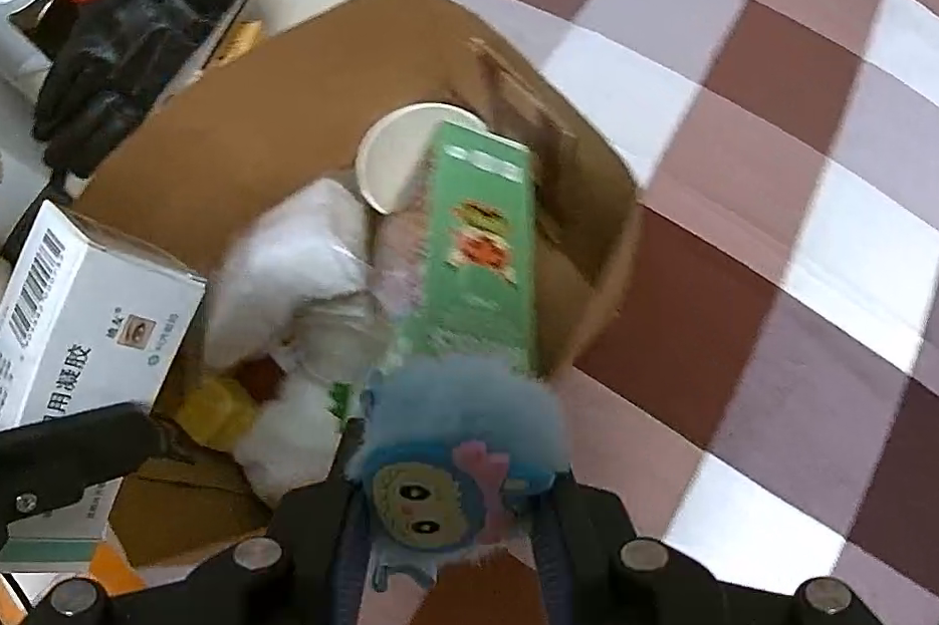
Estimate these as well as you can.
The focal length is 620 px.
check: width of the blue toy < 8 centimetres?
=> Yes
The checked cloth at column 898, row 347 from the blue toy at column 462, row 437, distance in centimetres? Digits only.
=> 33.2
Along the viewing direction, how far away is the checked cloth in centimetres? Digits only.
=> 29.4
